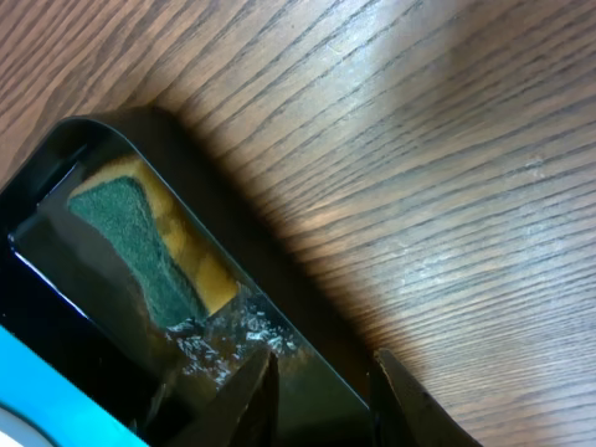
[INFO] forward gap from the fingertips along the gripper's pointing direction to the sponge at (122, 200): 4.3 inches.
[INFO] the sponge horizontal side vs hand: Left.
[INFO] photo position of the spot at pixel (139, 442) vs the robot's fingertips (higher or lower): Lower.
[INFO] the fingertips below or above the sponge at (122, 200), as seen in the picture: Below.
